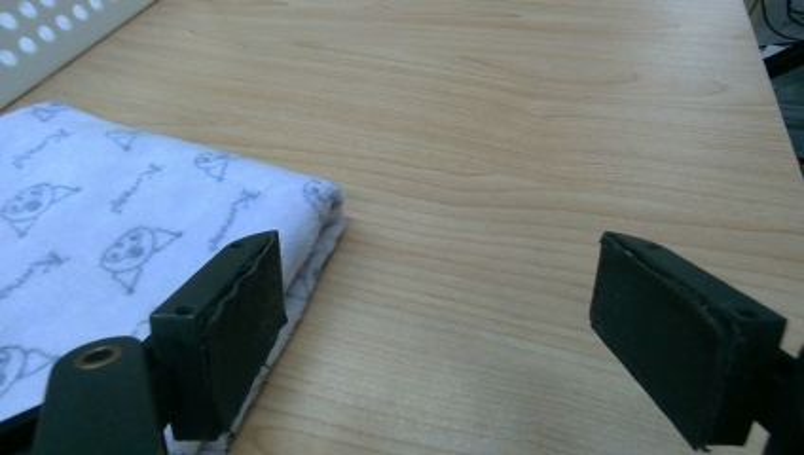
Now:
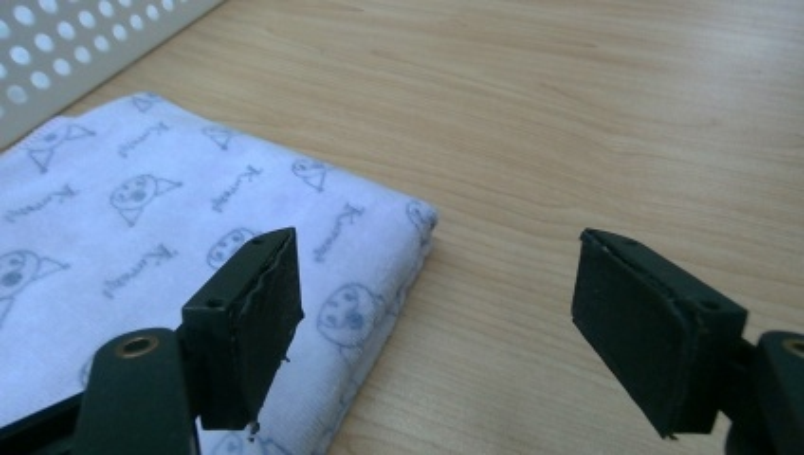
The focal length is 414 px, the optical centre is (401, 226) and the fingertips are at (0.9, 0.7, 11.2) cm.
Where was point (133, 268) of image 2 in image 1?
[18, 278]
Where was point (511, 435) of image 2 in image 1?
[434, 412]
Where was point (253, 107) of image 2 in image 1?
[171, 108]
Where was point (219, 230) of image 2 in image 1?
[116, 231]
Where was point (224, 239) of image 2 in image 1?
[121, 240]
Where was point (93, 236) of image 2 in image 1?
out of view
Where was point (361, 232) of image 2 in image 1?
[253, 215]
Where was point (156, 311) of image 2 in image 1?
[40, 320]
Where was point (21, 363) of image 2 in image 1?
out of view
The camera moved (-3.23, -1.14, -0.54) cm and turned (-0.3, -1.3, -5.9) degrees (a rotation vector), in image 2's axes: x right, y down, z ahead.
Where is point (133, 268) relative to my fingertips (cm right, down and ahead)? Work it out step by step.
In image 1: (18, 278)
Lens distortion: small
Corrected for the turn = (18, 278) rotated by (0.3, 1.3, 5.9) degrees = (32, 236)
Shift in x = 32 - 133 = -101 px
Pixels from centre = 32 - 401 = -369 px
Depth = (focal length × move right - pixels from centre × move ahead) / shift = (414 × (-3.23) - (-369) × (-0.54)) / (-101) = (-1337.22 - 199.26) / (-101) = -1536.48 / (-101) = 15.2 cm
Right of the camera = (x - centre x) × depth / focal length = (133 - 401) × 15.2 / 414 = -9.8 cm
Down from the camera = (y - centre y) × depth / focal length = (268 - 226) × 15.2 / 414 = 1.5 cm
From the fingertips = (right, down, depth) - fingertips = (-9.8, 1.5, 15.2) - (0.9, 0.7, 11.2) = (-10.7, 0.8, 4.0) cm
Between the fingers? no
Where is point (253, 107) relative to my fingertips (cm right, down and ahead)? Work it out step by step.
In image 1: (171, 108)
Lens distortion: small
Corrected for the turn = (171, 108) rotated by (0.3, 1.3, 5.9) degrees = (196, 85)
Shift in x = 196 - 253 = -57 px
Pixels from centre = 196 - 401 = -205 px
Depth = (focal length × move right - pixels from centre × move ahead) / shift = (414 × (-3.23) - (-205) × (-0.54)) / (-57) = (-1337.22 - 110.7) / (-57) = -1447.92 / (-57) = 25.4 cm
Right of the camera ≈ -9.2 cm
Down from the camera ≈ -7.4 cm
From the fingertips = (right, down, depth) - fingertips = (-9.2, -7.4, 25.4) - (0.9, 0.7, 11.2) = (-10.1, -8.1, 14.2) cm
Between the fingers? no
